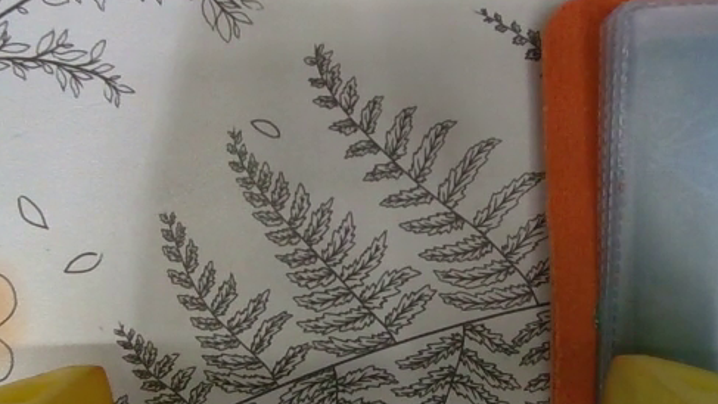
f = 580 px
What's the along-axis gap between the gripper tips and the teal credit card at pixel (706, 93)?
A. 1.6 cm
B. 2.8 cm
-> A
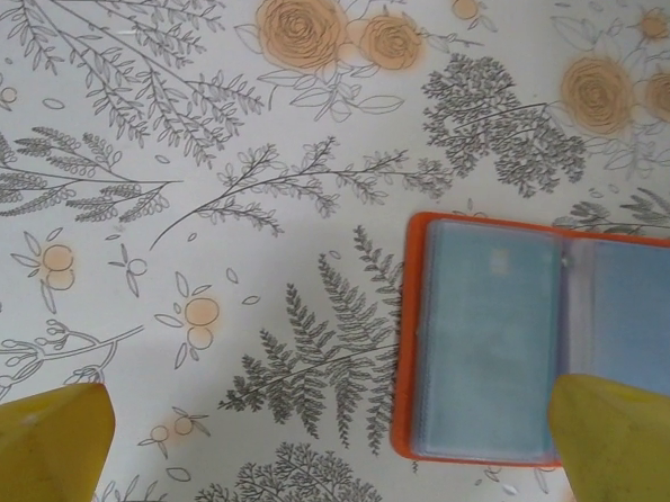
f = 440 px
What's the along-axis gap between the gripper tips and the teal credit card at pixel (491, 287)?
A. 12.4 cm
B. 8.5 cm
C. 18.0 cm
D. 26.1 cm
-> B
